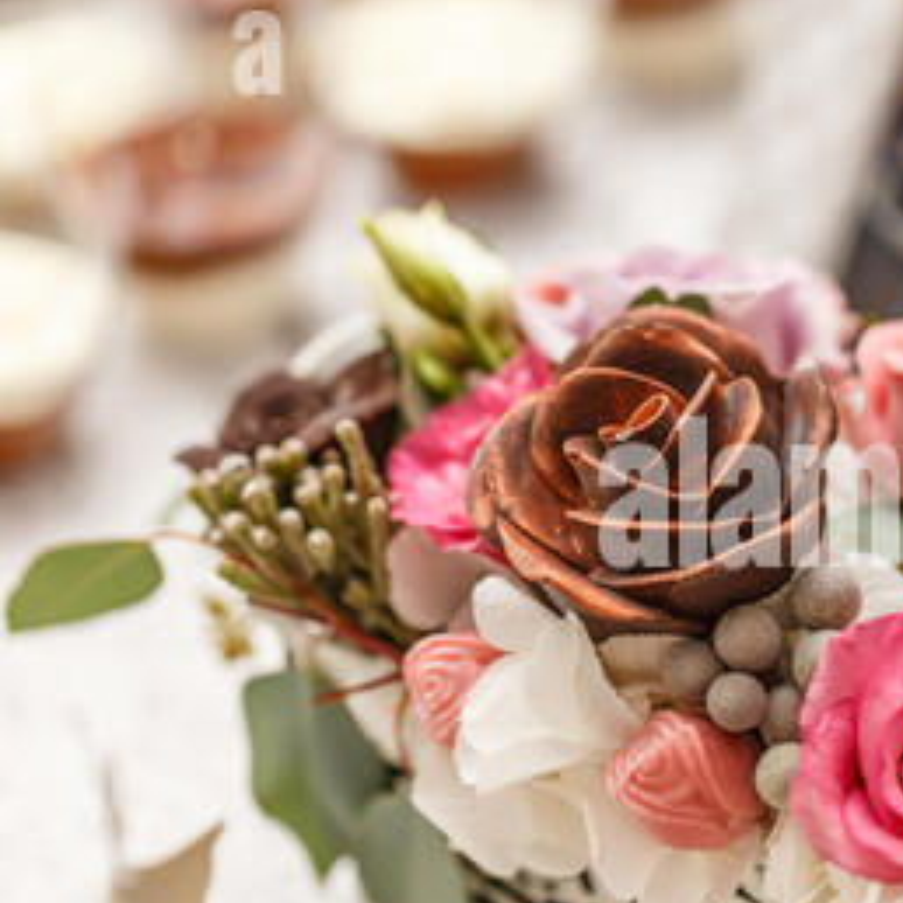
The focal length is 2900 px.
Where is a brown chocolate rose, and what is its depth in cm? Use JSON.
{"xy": [663, 474], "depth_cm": 43.5}
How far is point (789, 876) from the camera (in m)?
0.439
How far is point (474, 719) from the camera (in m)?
0.449
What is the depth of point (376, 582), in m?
0.490
